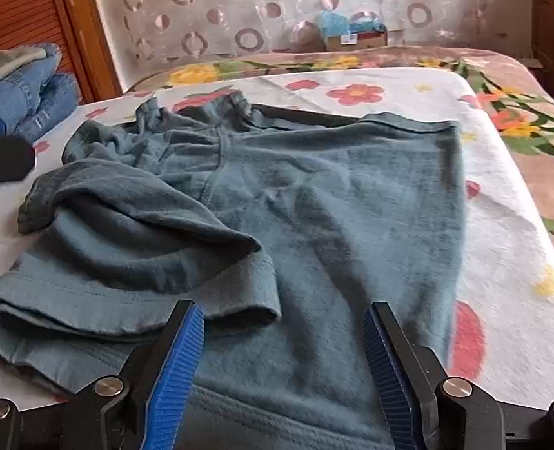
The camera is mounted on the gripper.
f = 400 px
### camera-to-spot at (130, 24) minus camera-to-spot at (217, 115)? No need to be exact. Don't use digits.
six feet

### Less than 0.3 feet between the lens and the spot at (233, 426)? True or false?
false

### I need to know: is the spot at (218, 0) over 11 feet from the camera? True or false?
false

### depth of the spot at (328, 14)
No need to be exact. Don't use digits.
six feet

### Is distance camera to the spot at (471, 61) smaller than 8 feet? True or false?
true

### Would you say the spot at (73, 195) lies more than 1.7 feet from where the camera is? True or false?
false

### Not the pixel distance, the real one: how far is the spot at (218, 0) from the spot at (233, 426)? No need to be exact. Don't use digits.
eight feet

